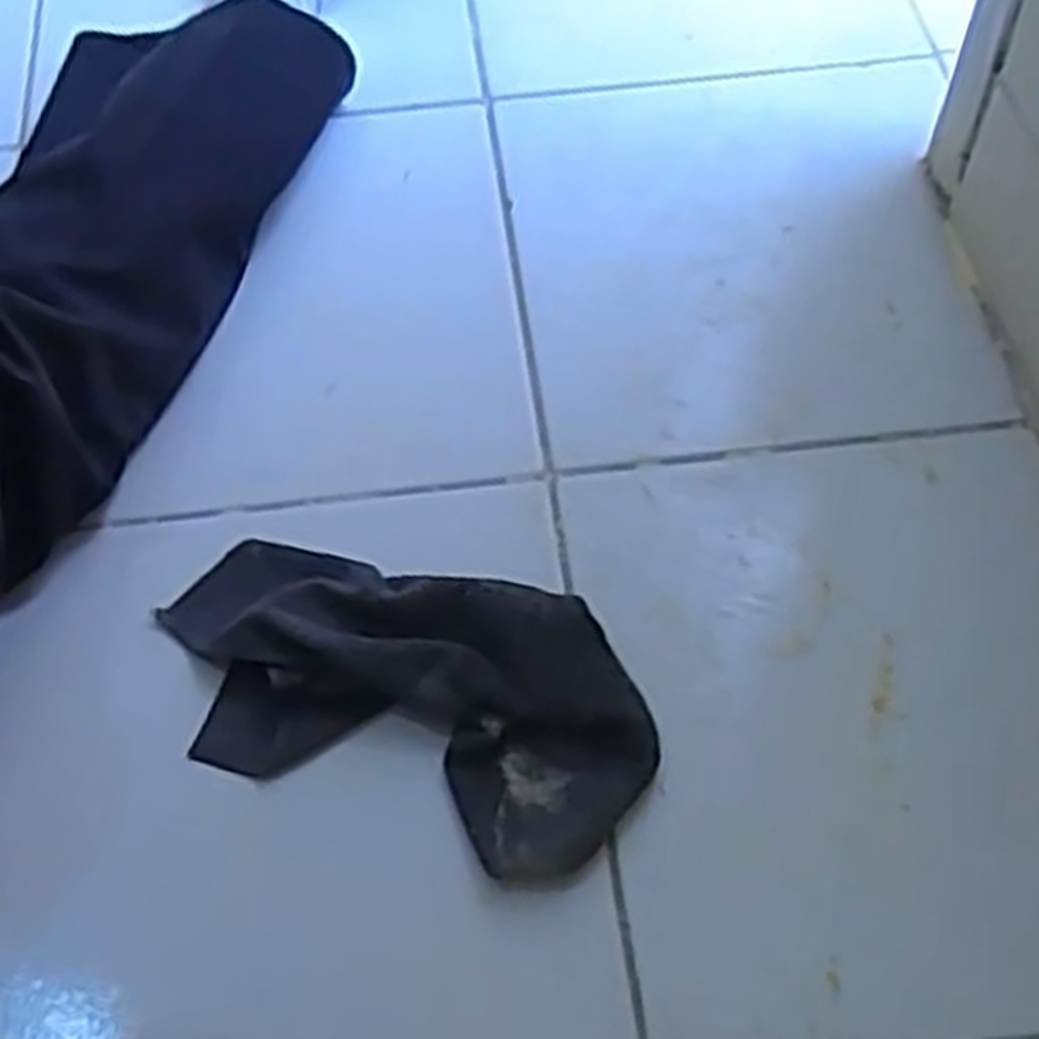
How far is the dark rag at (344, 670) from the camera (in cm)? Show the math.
Opposite edges: (169, 603), (646, 794)
True size ≈ 23.5 cm
Size in pixels = √((646 - 169)² + (794 - 603)²) = 514 px
Focal length ≈ 1290 px
Distance = focal length · true size / size in pixels = 1290 · 23.5 / 514 = 59.0 cm
